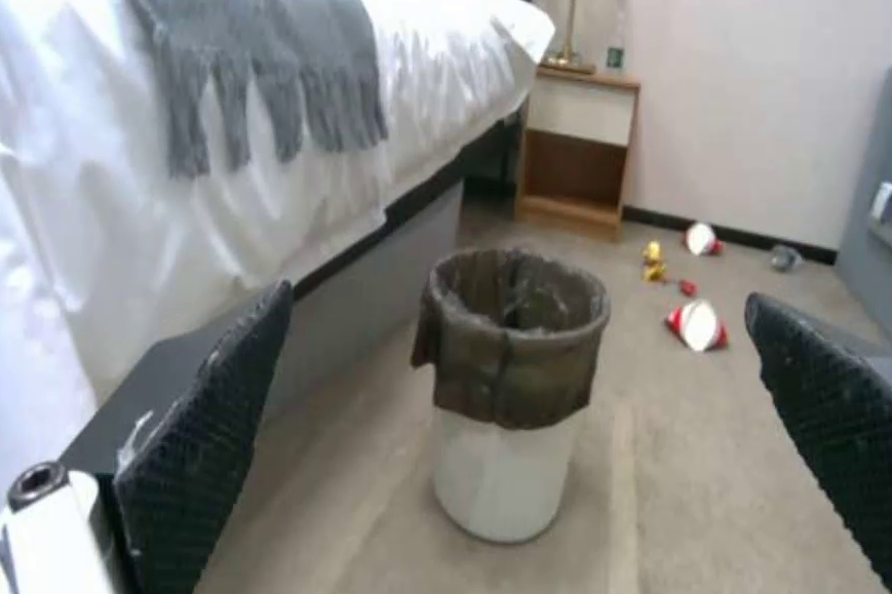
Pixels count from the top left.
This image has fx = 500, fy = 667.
To fit around the trash can, the fingers should spread 190 mm.
Relative to the camera, the trash can sits at a depth of 621 mm.
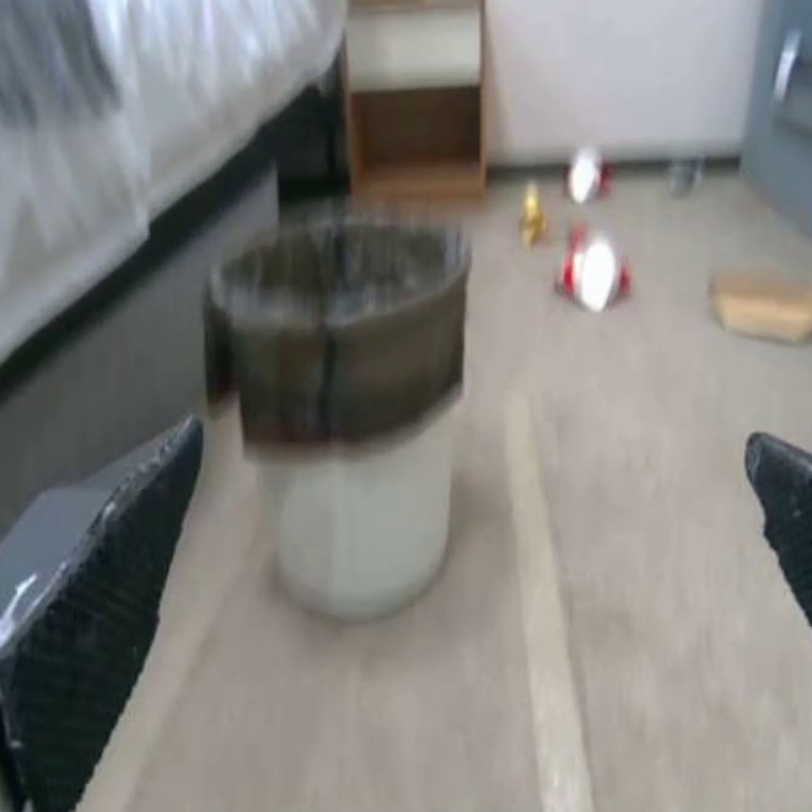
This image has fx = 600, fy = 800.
Relative to the camera, the trash can sits at a depth of 463 mm.
